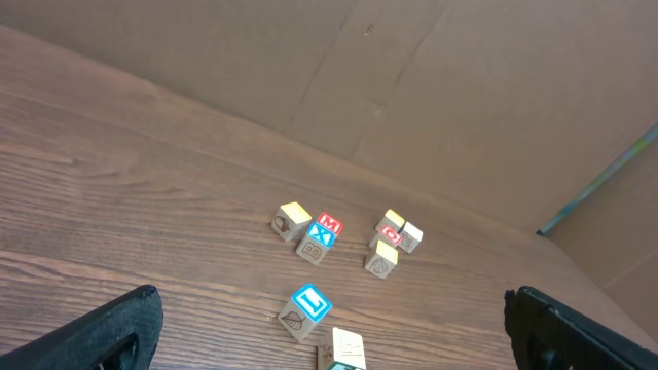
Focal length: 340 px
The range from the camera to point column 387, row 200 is 24 in.
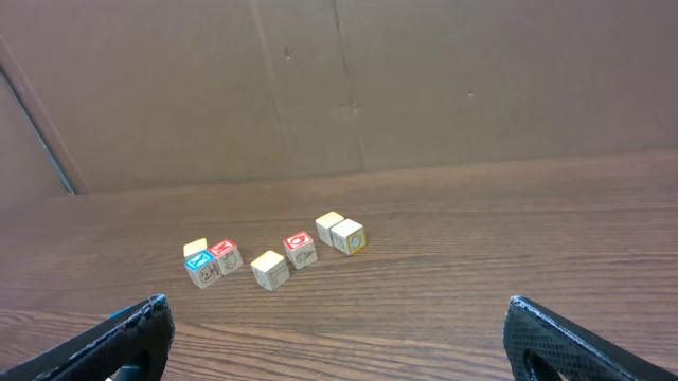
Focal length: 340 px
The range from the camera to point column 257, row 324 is 14 in.
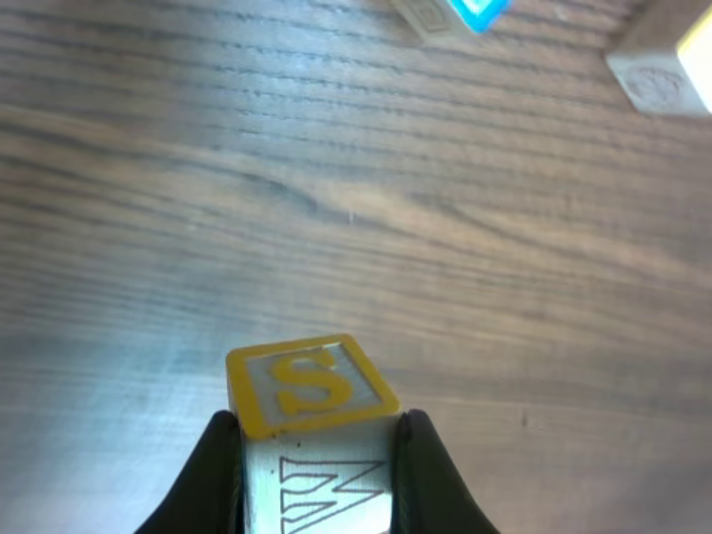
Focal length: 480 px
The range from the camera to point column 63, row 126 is 5 in.
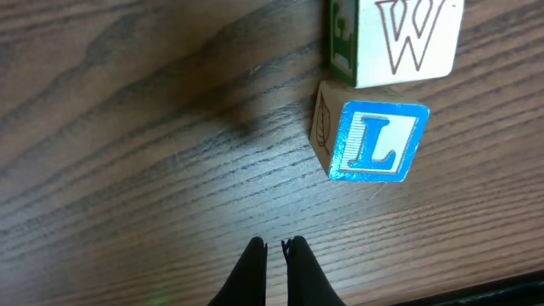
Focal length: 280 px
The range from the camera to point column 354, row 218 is 6 in.
